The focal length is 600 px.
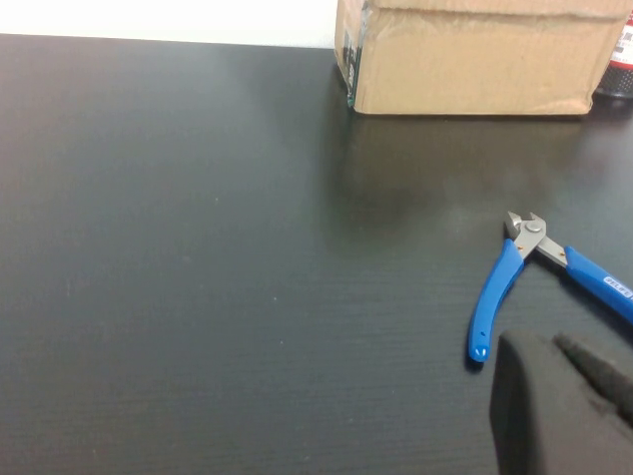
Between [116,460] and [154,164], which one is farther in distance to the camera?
[154,164]

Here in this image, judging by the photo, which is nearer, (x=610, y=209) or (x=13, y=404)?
(x=13, y=404)

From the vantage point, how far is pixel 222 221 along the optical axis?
14.14 inches

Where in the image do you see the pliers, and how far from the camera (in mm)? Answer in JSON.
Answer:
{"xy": [531, 233], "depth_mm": 355}

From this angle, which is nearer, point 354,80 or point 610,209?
point 610,209

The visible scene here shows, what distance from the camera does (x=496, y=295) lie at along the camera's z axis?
31.2cm

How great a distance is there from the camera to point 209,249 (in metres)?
0.338

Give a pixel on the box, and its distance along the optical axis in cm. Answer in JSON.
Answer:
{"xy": [478, 58], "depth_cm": 45.8}

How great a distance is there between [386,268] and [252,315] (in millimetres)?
81

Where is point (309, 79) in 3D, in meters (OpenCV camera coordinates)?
(-0.006, -0.137, 0.528)

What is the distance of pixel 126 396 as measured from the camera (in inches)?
10.21

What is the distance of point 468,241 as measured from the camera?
357 millimetres

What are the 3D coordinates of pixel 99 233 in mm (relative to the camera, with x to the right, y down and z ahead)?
(-123, -2, 345)

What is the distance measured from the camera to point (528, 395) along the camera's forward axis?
8.8 cm

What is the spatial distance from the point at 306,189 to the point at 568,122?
229mm

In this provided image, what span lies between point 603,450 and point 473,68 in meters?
0.430

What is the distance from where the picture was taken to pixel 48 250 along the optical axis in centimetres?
33.2

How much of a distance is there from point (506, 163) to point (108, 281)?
277 millimetres

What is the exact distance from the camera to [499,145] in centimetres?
44.8
